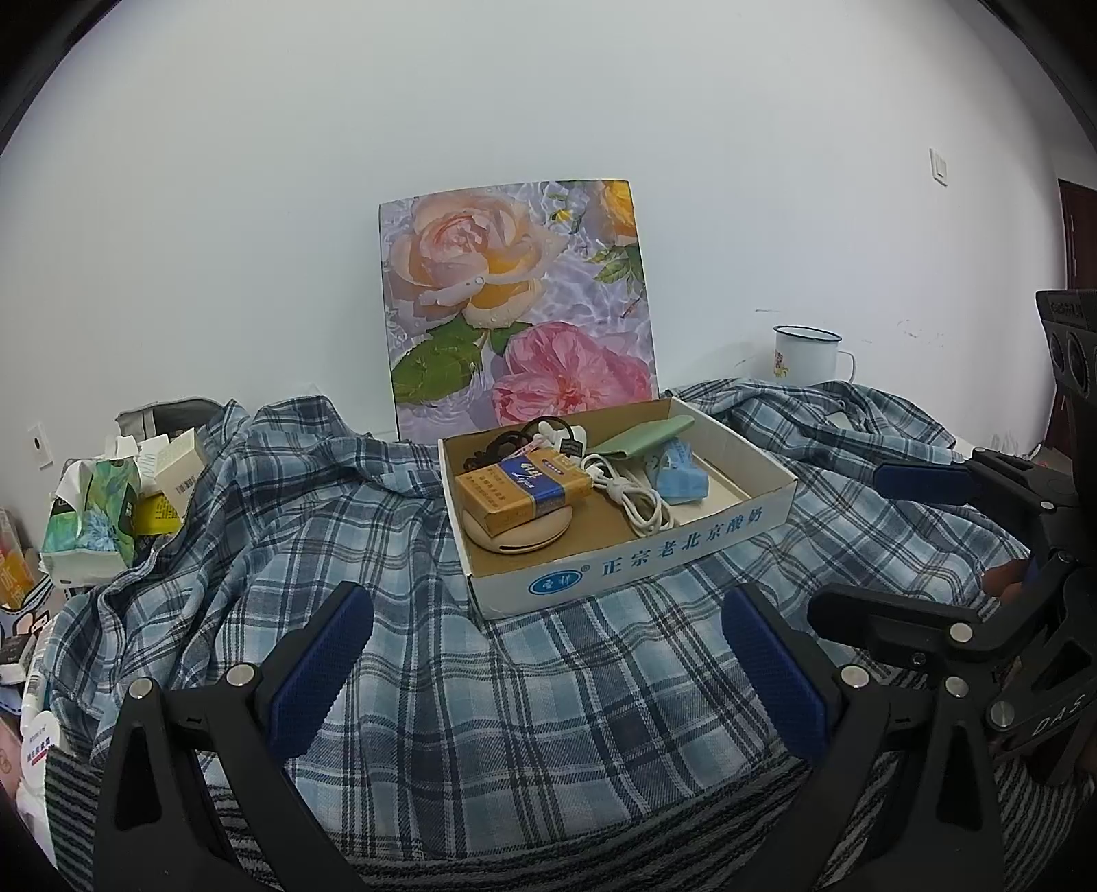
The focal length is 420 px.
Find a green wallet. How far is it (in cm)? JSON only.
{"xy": [642, 438], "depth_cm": 33.1}
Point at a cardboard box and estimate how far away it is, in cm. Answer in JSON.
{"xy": [600, 552], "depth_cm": 22.8}
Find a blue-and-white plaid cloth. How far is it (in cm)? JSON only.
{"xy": [466, 738], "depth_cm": 15.3}
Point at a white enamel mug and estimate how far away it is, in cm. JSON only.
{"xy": [805, 354], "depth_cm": 48.0}
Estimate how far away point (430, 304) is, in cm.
42.6
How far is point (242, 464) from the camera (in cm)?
30.6
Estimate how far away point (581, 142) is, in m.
0.432
